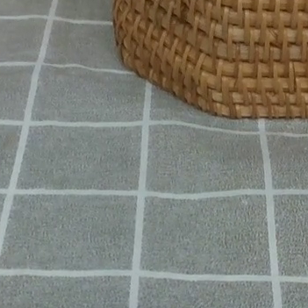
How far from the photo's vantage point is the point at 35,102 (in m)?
0.320

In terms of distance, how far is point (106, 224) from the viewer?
0.885 ft

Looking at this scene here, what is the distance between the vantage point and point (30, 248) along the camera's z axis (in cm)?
26.1

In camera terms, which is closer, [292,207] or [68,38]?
[292,207]

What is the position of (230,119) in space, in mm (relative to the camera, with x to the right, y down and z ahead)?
(30, -13, 313)

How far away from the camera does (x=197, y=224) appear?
0.887ft

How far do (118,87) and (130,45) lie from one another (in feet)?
0.058

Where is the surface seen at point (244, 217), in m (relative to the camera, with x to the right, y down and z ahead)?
(0.031, 0.022, 0.274)

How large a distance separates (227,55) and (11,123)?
3.40 inches

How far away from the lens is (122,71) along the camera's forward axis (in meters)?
0.336

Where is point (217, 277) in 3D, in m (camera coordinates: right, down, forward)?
(0.020, 0.040, 0.252)

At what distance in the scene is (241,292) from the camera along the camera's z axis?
24.8cm

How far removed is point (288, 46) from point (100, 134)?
3.08 inches

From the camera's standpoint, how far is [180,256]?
25.9cm

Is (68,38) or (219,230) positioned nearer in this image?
(219,230)

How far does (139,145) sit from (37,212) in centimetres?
5.0

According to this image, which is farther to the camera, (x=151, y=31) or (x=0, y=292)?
(x=151, y=31)

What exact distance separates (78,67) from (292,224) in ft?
0.395

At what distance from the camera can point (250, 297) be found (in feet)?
0.808

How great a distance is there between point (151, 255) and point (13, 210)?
0.168ft

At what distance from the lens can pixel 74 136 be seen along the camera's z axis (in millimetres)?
305
